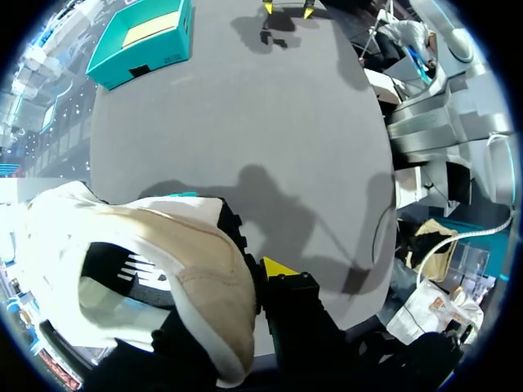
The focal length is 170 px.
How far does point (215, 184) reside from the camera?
1.297ft

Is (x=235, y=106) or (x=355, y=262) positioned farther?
(x=355, y=262)

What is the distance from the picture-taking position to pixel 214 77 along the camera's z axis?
0.377 metres

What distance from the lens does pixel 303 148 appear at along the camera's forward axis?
412 mm

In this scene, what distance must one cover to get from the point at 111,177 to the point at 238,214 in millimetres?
382

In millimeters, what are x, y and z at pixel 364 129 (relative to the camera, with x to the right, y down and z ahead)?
(336, -201, 429)

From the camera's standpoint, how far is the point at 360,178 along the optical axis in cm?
43.4

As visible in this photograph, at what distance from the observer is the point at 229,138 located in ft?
1.288

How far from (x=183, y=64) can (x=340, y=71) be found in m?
0.492

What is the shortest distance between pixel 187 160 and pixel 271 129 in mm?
216

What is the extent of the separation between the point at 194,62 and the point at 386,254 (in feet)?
2.903

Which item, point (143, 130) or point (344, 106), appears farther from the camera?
point (344, 106)

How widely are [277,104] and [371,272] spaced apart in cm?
61.6

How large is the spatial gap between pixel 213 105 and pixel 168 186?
0.228 m

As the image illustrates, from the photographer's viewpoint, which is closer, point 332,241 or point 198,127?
point 198,127

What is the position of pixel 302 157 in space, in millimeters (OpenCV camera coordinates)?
(115, -93, 413)

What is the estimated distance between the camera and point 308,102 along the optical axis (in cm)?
40.7

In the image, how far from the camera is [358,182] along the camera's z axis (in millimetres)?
434

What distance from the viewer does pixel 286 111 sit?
15.84 inches

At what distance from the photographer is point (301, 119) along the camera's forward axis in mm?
408

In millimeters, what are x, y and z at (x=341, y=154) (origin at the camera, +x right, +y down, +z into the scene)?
(234, -114, 424)
